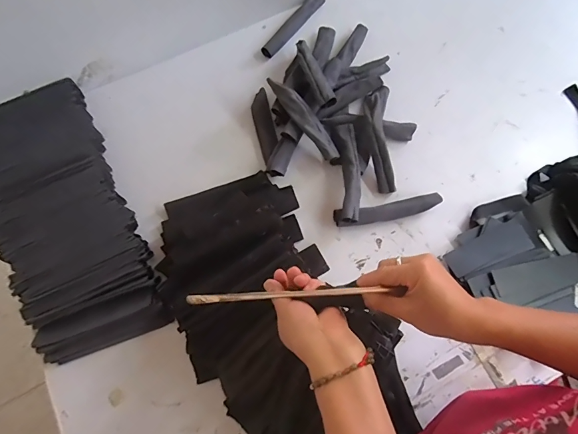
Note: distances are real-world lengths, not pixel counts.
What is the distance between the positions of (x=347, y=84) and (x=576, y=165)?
0.439 metres

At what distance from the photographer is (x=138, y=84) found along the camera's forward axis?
830 mm

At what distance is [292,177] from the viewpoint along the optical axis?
2.330 feet

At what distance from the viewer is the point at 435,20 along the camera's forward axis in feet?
2.728

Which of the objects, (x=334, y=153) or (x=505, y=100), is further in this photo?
(x=505, y=100)

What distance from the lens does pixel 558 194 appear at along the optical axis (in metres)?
0.638

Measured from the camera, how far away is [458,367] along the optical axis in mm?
591

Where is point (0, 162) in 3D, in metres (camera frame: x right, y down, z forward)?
(-0.498, -0.095, 0.707)

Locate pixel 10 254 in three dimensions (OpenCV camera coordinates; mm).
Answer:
(-445, 60, 653)

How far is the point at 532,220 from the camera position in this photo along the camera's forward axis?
0.644 meters

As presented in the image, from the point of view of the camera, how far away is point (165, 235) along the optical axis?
0.678m

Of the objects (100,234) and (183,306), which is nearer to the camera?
(183,306)

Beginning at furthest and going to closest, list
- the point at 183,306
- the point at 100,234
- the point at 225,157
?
the point at 225,157
the point at 100,234
the point at 183,306

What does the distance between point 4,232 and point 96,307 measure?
7.60 inches

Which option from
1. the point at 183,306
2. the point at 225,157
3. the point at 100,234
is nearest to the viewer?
the point at 183,306

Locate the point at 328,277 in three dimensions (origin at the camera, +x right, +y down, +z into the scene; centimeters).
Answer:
(6.9, 10.3, 64.8)

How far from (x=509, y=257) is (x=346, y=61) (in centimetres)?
48.9

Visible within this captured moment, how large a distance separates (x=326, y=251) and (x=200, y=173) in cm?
28.7

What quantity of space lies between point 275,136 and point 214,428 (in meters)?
0.507

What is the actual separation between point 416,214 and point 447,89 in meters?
0.291

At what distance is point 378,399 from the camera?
359 millimetres

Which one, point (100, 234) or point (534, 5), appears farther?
point (534, 5)

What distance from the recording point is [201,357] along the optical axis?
0.608 metres
